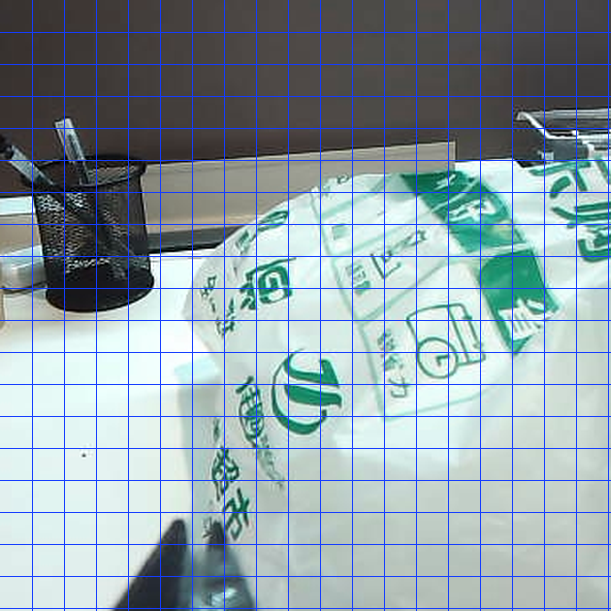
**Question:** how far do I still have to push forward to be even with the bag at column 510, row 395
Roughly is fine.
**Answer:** about 9 cm

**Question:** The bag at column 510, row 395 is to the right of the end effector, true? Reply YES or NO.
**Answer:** YES

